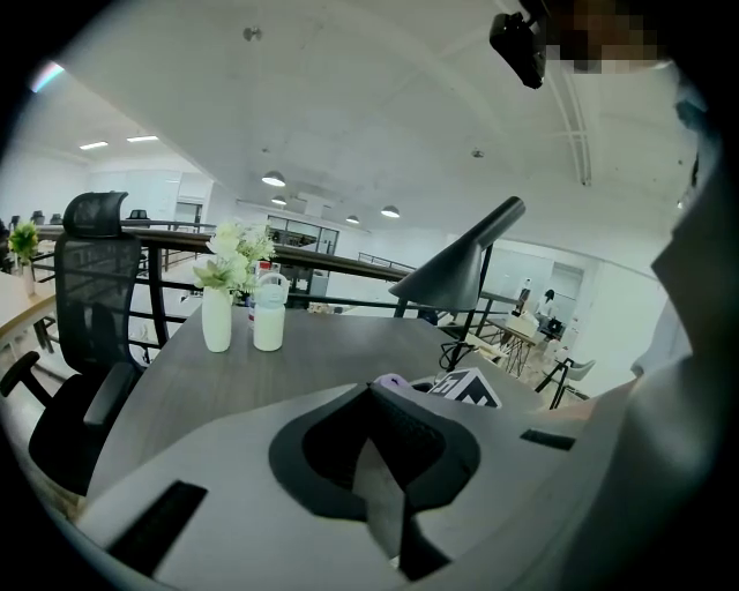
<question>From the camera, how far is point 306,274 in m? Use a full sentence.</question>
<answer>In this image, the depth of point 306,274 is roughly 6.38 m.</answer>
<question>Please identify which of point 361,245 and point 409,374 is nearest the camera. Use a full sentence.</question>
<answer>Of point 361,245 and point 409,374, the camera is closer to point 409,374.</answer>
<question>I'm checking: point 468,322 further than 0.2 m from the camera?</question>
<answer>Yep.</answer>
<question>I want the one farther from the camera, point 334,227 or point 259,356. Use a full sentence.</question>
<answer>Of point 334,227 and point 259,356, the one with the larger depth is point 334,227.</answer>
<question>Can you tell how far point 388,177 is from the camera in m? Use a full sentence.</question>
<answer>The z-distance from the camera to point 388,177 is 3.85 m.</answer>
